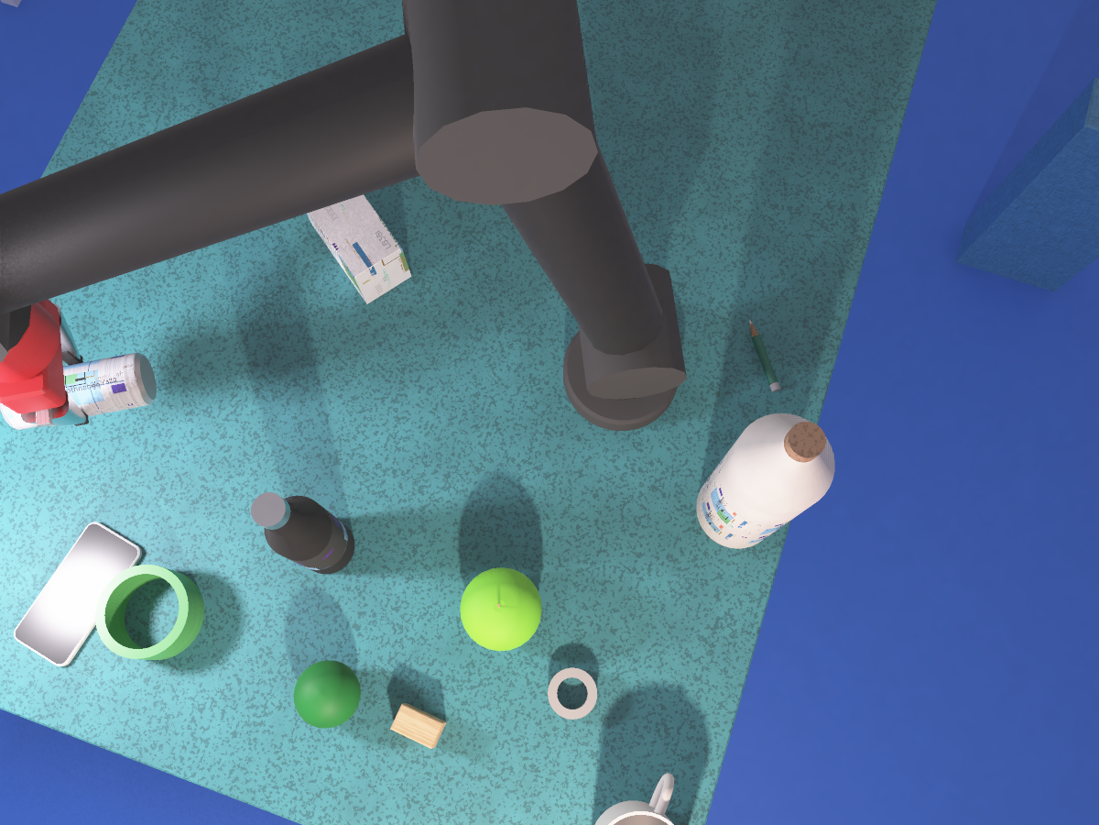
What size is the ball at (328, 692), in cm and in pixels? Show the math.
Physical size ≈ 6.4 cm
Opposite edges: (303, 718), (351, 670)
Apparent size = √((351 − 303)² + (718 − 670)²) = 68 px
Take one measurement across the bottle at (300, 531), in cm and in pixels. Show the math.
Physical size ≈ 5.8 cm
Opposite edges: (288, 558), (315, 502)
Apparent size = √((315 − 288)² + (558 − 502)²) = 62 px
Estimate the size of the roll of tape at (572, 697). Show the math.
Physical size ≈ 5.0 cm
Opposite edges: (572, 668), (572, 719)
Apparent size = 719 − 668 = 51 px
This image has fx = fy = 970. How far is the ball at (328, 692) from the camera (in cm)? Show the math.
Depth = focal length × physical size ÷ apparent size = 970 × 6.4 ÷ 68 = 91.3 cm
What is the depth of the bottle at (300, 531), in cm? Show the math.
Depth = focal length × physical size ÷ apparent size = 970 × 5.8 ÷ 62 = 90.7 cm
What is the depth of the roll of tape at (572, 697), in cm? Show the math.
Depth = focal length × physical size ÷ apparent size = 970 × 5.0 ÷ 51 = 95.1 cm
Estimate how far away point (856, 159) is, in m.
1.191
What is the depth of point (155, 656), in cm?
99.5
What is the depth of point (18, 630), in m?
1.032
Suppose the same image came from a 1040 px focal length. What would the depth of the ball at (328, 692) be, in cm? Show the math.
Depth = focal length × physical size ÷ apparent size = 1040 × 6.4 ÷ 68 = 97.9 cm
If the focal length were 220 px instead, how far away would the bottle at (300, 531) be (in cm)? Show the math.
Depth = focal length × physical size ÷ apparent size = 220 × 5.8 ÷ 62 = 20.6 cm
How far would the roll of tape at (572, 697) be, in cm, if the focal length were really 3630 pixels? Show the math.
Depth = focal length × physical size ÷ apparent size = 3630 × 5.0 ÷ 51 = 355.9 cm
